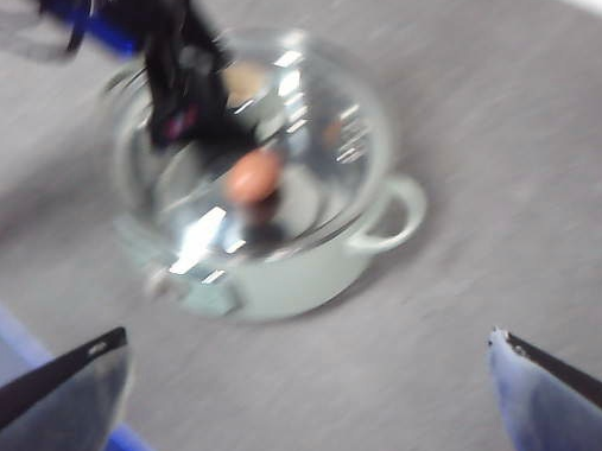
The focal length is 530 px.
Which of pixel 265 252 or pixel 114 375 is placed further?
pixel 265 252

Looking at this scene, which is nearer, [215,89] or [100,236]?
[215,89]

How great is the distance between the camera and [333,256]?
16.31 inches

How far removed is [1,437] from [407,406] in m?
0.420

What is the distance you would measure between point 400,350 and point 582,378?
1.290 feet

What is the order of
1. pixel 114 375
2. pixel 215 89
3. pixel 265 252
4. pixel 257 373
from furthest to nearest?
1. pixel 257 373
2. pixel 215 89
3. pixel 265 252
4. pixel 114 375

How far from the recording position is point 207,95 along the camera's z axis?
0.440 meters

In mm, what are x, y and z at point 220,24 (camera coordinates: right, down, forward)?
(-106, -265, 715)

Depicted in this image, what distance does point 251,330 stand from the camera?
0.497 m

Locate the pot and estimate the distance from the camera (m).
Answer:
(278, 262), 0.390 m

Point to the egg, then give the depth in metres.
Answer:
(254,175), 0.483 metres

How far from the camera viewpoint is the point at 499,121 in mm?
618

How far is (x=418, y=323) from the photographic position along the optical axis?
498 millimetres

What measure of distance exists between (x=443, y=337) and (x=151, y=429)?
27.0 centimetres

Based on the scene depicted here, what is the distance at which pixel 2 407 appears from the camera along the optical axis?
0.287ft

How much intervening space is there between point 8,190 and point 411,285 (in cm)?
43.6

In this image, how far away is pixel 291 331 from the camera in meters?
0.496

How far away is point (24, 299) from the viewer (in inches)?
20.37

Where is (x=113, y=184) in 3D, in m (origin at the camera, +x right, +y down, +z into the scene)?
(-0.147, -0.032, 0.424)
